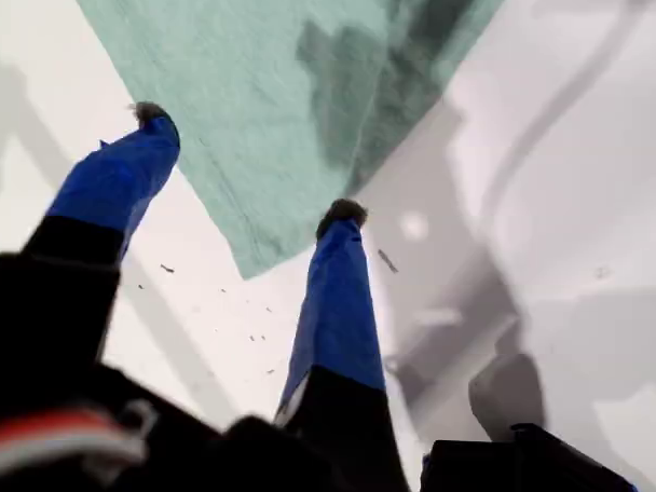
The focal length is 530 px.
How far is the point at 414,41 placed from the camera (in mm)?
245

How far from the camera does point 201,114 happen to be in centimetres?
29.8

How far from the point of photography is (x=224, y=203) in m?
0.32

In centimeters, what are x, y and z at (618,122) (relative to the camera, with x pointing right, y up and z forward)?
(12.4, 5.3, 23.2)

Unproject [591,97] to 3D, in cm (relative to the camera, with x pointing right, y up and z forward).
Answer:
(11.3, 6.4, 23.2)

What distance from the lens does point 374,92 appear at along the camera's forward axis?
10.23 inches

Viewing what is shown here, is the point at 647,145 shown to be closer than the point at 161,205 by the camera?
Yes

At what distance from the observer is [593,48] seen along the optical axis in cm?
22.5

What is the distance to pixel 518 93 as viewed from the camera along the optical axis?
9.47 inches

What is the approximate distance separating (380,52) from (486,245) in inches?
4.27

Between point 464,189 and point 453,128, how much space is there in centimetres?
3.0

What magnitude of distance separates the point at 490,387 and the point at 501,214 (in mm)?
102

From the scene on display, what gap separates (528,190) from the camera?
10.01 inches

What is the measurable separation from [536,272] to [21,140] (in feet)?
1.09

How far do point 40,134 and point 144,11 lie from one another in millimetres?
119

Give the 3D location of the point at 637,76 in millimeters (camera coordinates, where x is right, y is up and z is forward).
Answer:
(127, 70, 223)

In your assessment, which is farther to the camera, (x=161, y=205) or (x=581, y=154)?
(x=161, y=205)

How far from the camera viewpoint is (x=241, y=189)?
0.31m

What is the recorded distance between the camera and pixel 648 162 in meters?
0.23

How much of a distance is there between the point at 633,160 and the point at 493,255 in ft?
0.24
